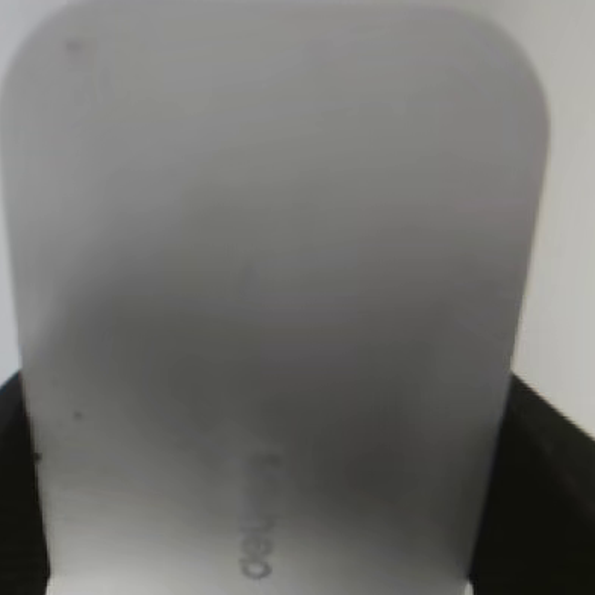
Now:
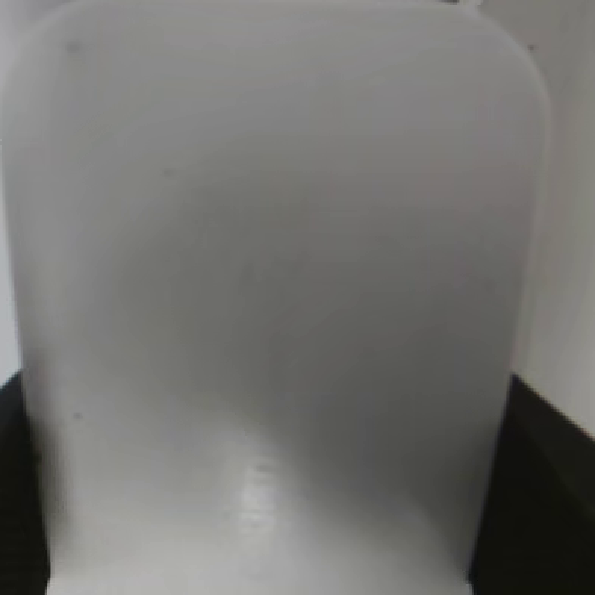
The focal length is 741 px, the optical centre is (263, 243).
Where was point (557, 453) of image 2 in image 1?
on the gripper
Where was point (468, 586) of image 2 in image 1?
moved
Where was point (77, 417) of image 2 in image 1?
moved
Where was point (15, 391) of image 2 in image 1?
on the gripper
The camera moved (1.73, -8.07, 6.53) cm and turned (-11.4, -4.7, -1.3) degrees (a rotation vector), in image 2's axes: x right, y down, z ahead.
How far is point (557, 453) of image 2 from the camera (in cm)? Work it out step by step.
Match in image 1: it moves with the camera, so can't triangulate
Estimated depth ~ 8.6 cm
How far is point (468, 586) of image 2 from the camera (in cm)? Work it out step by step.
Match in image 1: it moved, so can't triangulate
Estimated depth ~ 10.6 cm
